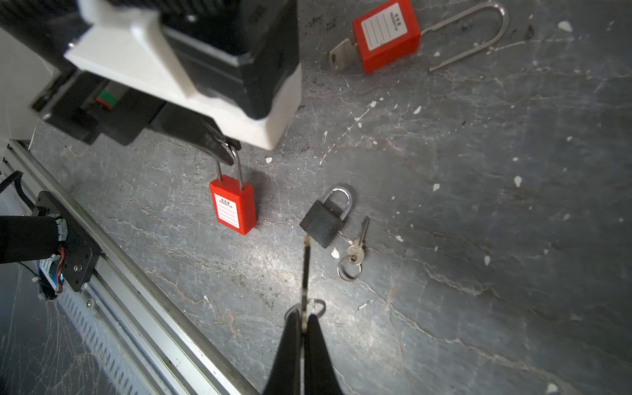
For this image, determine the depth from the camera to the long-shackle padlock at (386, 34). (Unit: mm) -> About 180 mm
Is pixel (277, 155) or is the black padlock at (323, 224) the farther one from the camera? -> Pixel (277, 155)
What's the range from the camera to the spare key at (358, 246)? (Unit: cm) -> About 19.1 cm
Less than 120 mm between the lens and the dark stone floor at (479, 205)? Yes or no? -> No
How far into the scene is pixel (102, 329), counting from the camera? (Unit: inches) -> About 12.1 in
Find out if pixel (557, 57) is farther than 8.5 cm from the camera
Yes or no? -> Yes
